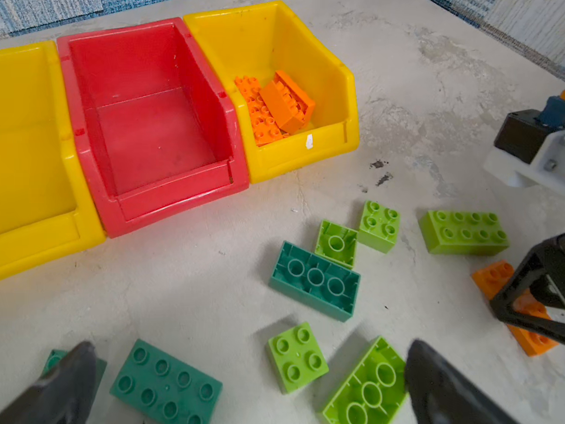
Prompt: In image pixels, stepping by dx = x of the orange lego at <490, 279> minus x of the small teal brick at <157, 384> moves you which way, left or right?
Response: right

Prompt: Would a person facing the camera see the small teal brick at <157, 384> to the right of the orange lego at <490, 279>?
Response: yes

